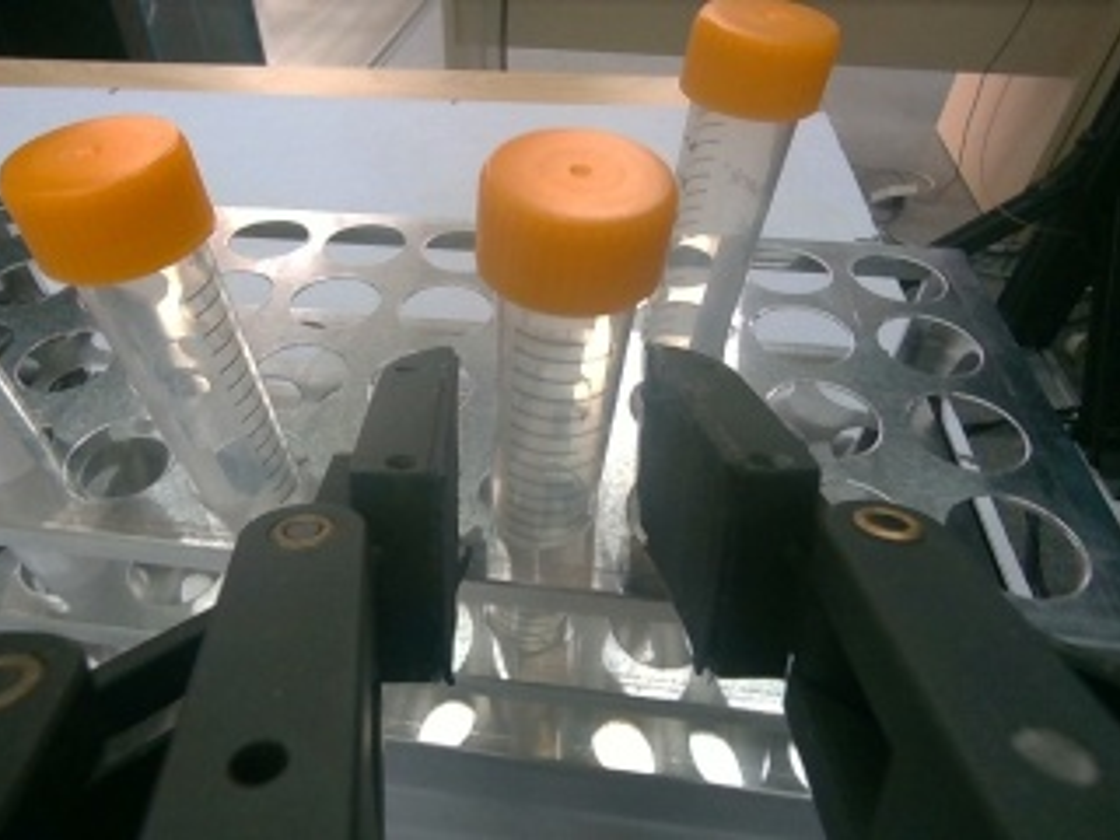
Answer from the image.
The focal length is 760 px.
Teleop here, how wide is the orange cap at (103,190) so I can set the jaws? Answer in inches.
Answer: 0.8
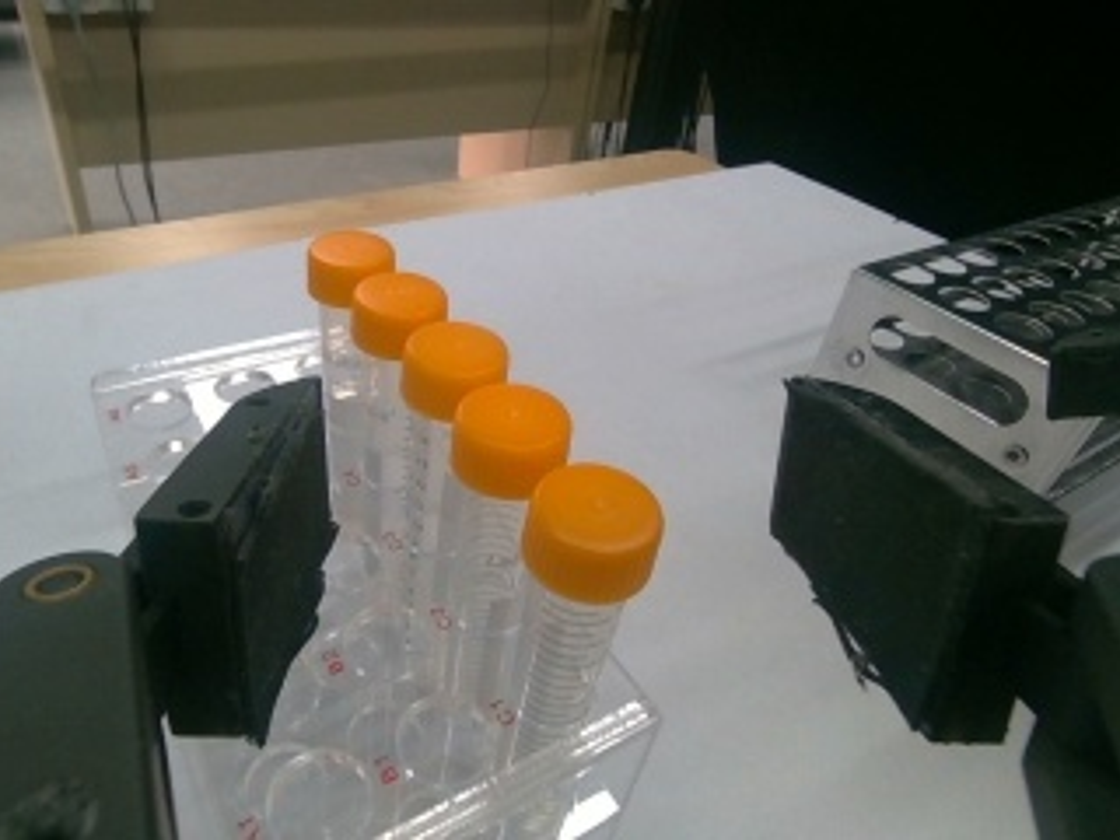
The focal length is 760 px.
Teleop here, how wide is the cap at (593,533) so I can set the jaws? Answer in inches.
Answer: 0.8
